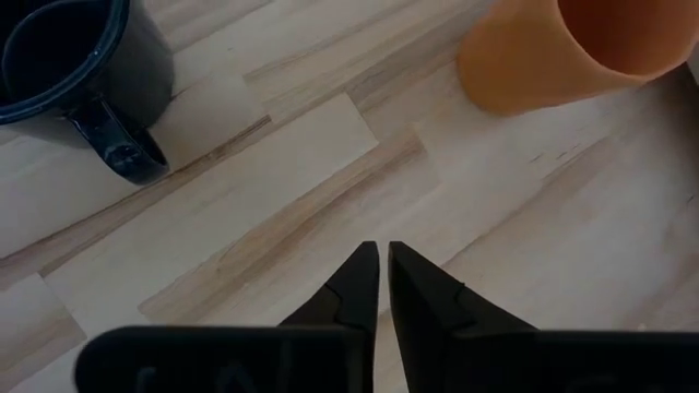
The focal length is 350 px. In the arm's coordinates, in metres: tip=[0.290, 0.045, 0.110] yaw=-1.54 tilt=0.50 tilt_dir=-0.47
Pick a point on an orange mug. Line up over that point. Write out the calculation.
Orange mug: at (554, 50)
Where the gripper would land: (321, 246)
Offset right in the image ≈ 0.097 m
Offset up in the image ≈ 0.094 m
Image right, in the arm's axes = (cos(yaw), sin(yaw)) = (cos(-1.54), sin(-1.54)) = (0.031, -1.000)
Image up, in the arm's axes = (-sin(yaw), cos(yaw)) = (1.000, 0.031)
Move = offset right × image right + offset up × image up = 0.097 × (0.031, -1.000) + 0.094 × (1.000, 0.031) = (0.097, -0.094) m
Goal = tip + move = (0.290, 0.045) + (0.097, -0.094) = (0.387, -0.049) m
Length of the move = √(0.097² + (-0.094)²) = 0.135 m
Lined up already (within 0.02 m)? 0.135 ≥ 0.02, so no
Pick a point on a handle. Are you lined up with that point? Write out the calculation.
Handle: at (120, 140)
Where the gripper would land: (321, 246)
Offset right in the image ≈ -0.095 m
Offset up in the image ≈ 0.048 m
Image right, in the arm's axes = (cos(yaw), sin(yaw)) = (cos(-1.54), sin(-1.54)) = (0.031, -1.000)
Image up, in the arm's axes = (-sin(yaw), cos(yaw)) = (1.000, 0.031)
Move = offset right × image right + offset up × image up = -0.095 × (0.031, -1.000) + 0.048 × (1.000, 0.031) = (0.045, 0.096) m
Goal = tip + move = (0.290, 0.045) + (0.045, 0.096) = (0.335, 0.141) m
Length of the move = √(0.045² + 0.096²) = 0.106 m
Lined up (within 0.02 m)? 0.106 ≥ 0.02, so no
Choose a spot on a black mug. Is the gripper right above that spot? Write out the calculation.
Black mug: at (89, 72)
Where the gripper would land: (321, 246)
Offset right in the image ≈ -0.095 m
Offset up in the image ≈ 0.064 m
Image right, in the arm's axes = (cos(yaw), sin(yaw)) = (cos(-1.54), sin(-1.54)) = (0.031, -1.000)
Image up, in the arm's axes = (-sin(yaw), cos(yaw)) = (1.000, 0.031)
Move = offset right × image right + offset up × image up = -0.095 × (0.031, -1.000) + 0.064 × (1.000, 0.031) = (0.061, 0.097) m
Goal = tip + move = (0.290, 0.045) + (0.061, 0.097) = (0.351, 0.142) m
Length of the move = √(0.061² + 0.097²) = 0.115 m
Lined up (within 0.02 m)? 0.115 ≥ 0.02, so no
